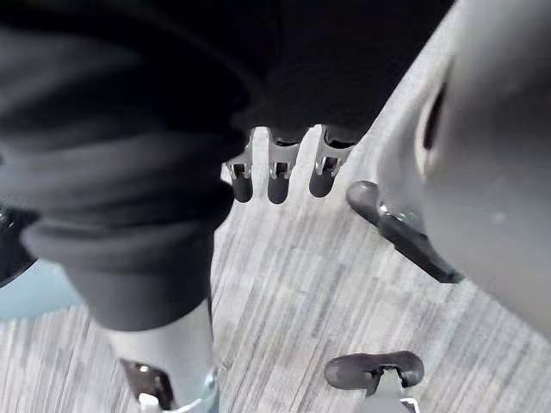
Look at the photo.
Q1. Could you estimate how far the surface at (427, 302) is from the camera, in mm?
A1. It's roughly 494 millimeters from the lens.

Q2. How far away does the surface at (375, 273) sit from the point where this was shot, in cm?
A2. It's 52 centimeters away.

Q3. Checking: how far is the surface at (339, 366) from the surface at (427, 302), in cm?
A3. About 22 centimeters apart.

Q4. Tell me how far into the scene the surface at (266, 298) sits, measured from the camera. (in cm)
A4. 60 centimeters or so.

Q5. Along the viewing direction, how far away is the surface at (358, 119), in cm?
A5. The surface at (358, 119) sits about 8 centimeters away.

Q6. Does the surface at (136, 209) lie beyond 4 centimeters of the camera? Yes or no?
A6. yes

